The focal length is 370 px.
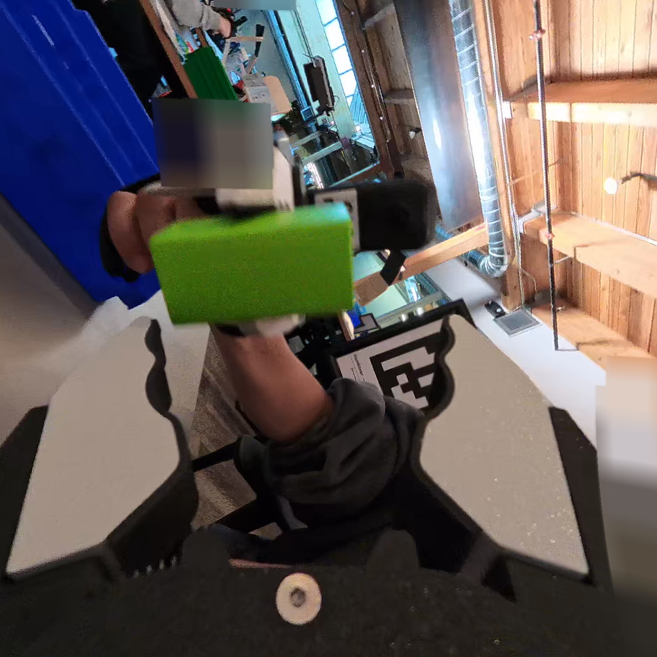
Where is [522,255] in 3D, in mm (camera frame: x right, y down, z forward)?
(2388, -906, 4888)

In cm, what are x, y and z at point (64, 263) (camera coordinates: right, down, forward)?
(-25.8, -6.2, 34.5)

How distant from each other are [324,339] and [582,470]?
2842 mm

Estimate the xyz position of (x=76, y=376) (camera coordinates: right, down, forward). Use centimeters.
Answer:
(-6.4, 1.2, 8.8)

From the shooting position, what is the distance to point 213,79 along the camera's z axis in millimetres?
1415

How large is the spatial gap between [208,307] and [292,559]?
1.574 feet

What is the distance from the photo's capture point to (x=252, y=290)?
0.389 feet

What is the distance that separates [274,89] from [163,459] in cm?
276.5

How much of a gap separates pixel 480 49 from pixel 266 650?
13.609 feet

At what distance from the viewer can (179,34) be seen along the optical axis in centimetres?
154.1

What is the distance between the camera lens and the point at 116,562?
0.187 ft

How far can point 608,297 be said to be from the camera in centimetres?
404.3

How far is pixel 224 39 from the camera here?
1.968m

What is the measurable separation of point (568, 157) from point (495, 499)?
15.570 feet

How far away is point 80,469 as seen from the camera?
66mm

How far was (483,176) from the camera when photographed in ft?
12.658

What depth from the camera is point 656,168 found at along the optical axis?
3.081m
